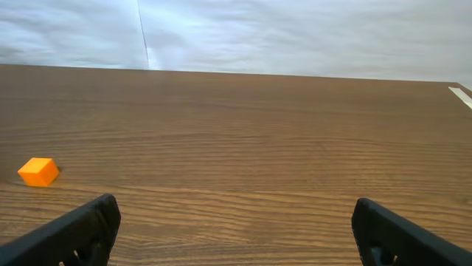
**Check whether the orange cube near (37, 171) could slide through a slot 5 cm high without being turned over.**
Yes

